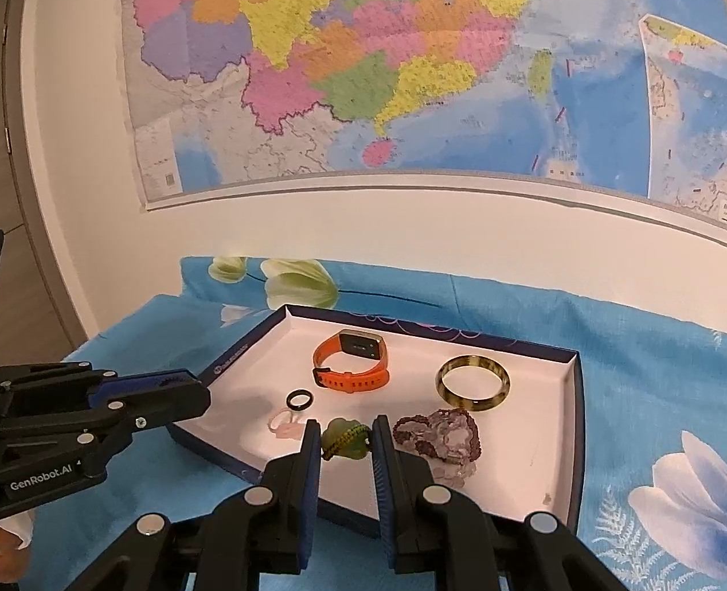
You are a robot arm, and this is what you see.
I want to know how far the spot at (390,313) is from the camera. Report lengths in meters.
0.393 meters.

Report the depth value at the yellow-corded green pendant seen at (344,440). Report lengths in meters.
0.113 meters.

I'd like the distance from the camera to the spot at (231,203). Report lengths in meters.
0.481 meters.

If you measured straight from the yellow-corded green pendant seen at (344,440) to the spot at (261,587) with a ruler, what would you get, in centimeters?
12.3 centimeters.

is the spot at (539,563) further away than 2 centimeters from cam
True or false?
True.

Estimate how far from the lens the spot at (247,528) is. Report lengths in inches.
2.2 inches.

